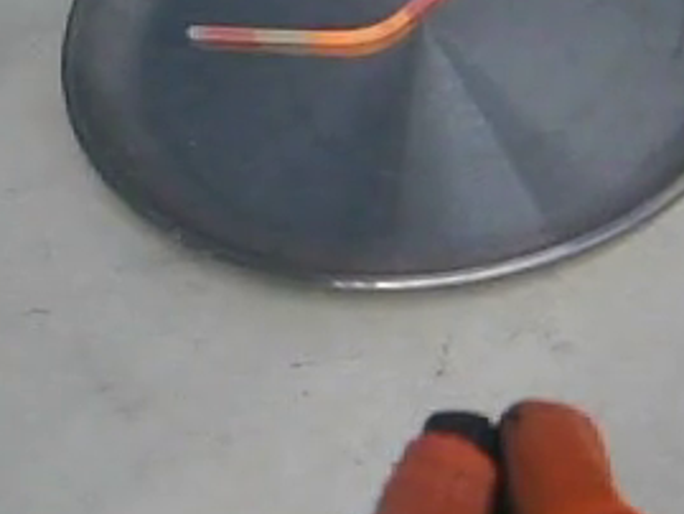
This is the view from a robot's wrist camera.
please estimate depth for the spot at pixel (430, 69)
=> The depth is 455mm.
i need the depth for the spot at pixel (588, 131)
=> Somewhere near 426mm.
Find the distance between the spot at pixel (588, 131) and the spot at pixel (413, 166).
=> About 62mm, straight-line.
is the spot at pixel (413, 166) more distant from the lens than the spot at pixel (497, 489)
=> Yes.
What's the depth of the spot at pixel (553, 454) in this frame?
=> Estimated at 106mm.
